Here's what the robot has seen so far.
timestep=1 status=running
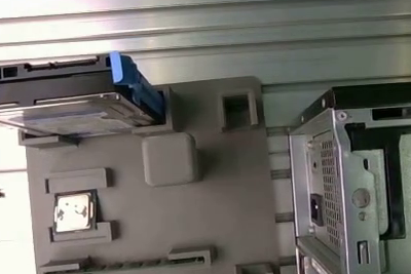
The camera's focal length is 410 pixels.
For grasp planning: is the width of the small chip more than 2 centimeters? Yes
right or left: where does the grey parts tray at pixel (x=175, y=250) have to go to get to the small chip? left
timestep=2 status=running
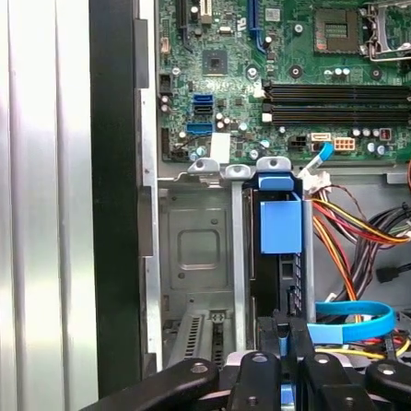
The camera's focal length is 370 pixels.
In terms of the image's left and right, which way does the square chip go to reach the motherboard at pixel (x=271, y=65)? left
